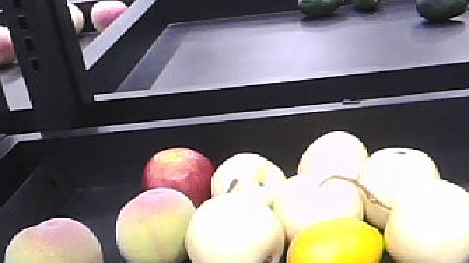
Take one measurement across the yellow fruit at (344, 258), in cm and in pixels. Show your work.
Actual size ~ 7.8 cm
Opposite edges: (287, 258), (380, 258)
Apparent size = 380 - 287 = 93 px
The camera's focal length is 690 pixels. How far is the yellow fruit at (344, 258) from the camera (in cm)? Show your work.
Distance = focal length * actual size / apparent size = 690 * 7.8 / 93 = 57.9 cm
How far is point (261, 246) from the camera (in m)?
0.590
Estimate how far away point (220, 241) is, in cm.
58.3
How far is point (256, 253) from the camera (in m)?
0.589
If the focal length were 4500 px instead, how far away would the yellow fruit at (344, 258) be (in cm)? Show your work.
Distance = focal length * actual size / apparent size = 4500 * 7.8 / 93 = 377.4 cm
